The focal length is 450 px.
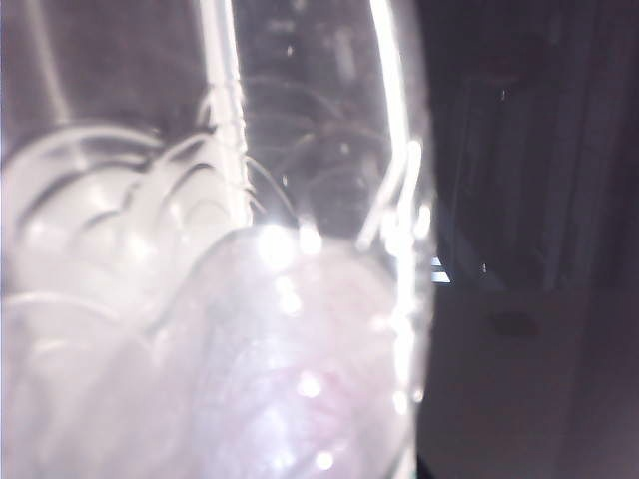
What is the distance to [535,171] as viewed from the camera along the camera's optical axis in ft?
1.554

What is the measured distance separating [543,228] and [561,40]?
0.612 feet

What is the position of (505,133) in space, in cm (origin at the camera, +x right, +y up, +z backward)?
(18.2, 10.6, -46.1)

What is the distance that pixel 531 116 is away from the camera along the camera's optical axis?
45.5cm

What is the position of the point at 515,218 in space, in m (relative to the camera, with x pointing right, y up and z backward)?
(0.205, 0.022, -0.490)

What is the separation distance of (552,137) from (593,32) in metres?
0.102

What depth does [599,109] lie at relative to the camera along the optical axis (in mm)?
447

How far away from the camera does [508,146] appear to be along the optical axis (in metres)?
0.465

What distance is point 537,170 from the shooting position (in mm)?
473

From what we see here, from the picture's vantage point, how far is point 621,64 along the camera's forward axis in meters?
0.438

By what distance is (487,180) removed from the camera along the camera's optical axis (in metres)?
0.478

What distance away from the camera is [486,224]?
0.487 meters

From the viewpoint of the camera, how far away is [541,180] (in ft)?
1.562

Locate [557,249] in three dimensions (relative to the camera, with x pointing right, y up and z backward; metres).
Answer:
(0.252, -0.013, -0.496)
